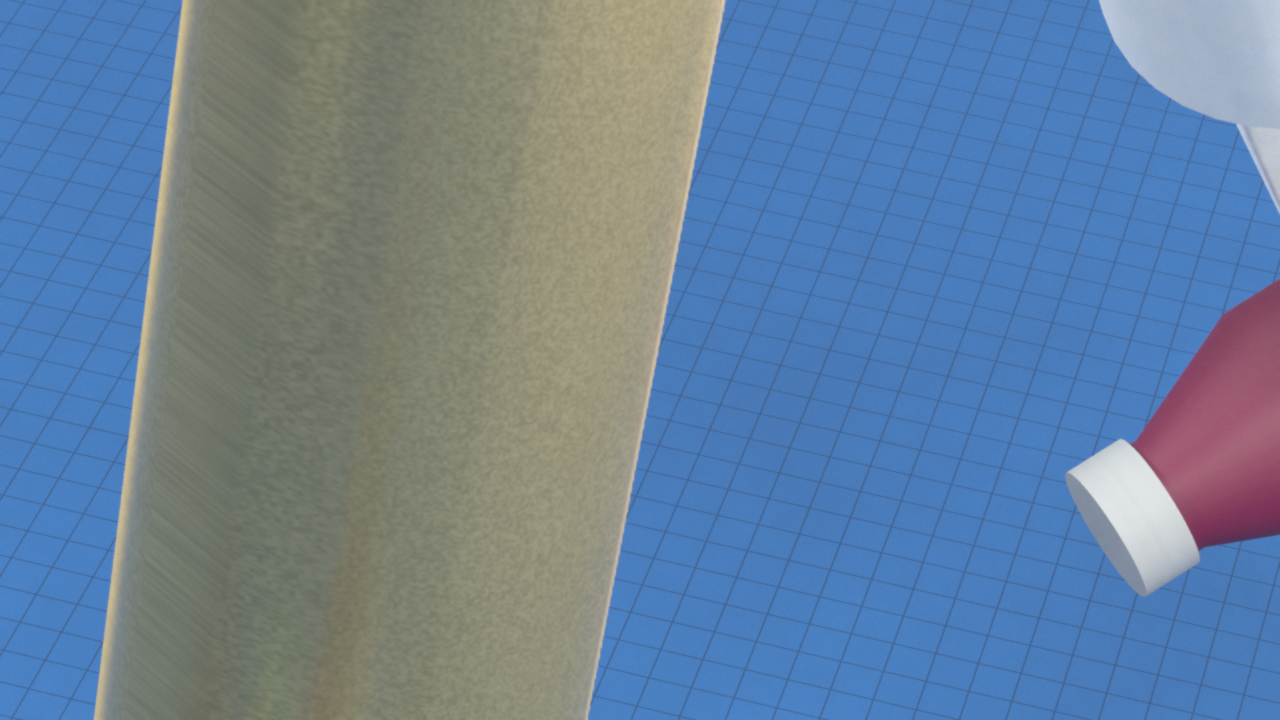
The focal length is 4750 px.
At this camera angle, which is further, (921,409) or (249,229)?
(921,409)

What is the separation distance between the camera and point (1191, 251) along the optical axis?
1447mm

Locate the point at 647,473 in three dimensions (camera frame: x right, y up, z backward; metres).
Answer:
(0.002, -0.032, -1.349)

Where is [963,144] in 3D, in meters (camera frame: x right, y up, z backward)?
(0.101, 0.067, -1.483)

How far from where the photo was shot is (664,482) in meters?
1.346

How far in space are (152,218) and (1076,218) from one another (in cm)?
28.2

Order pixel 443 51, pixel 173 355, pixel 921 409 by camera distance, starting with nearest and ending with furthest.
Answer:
pixel 443 51 → pixel 173 355 → pixel 921 409

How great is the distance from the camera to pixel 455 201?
625 mm

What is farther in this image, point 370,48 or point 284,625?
point 284,625

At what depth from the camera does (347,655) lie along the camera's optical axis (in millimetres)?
664

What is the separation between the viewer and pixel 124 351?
4.519ft

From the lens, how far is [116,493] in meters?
1.328

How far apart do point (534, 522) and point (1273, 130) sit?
0.332 metres

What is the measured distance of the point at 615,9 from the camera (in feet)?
2.022

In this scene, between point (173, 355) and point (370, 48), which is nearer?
point (370, 48)

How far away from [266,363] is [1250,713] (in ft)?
2.243

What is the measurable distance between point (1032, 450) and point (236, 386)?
2.422ft

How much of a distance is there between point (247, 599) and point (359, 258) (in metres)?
0.060

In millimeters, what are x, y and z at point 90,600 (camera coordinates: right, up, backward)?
(-150, -65, -1293)

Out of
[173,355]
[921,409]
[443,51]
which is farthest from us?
[921,409]

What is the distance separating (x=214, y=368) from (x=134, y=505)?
0.128 feet

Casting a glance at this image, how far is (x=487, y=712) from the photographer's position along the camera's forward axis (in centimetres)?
67.6

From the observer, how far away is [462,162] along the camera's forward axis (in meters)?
0.622
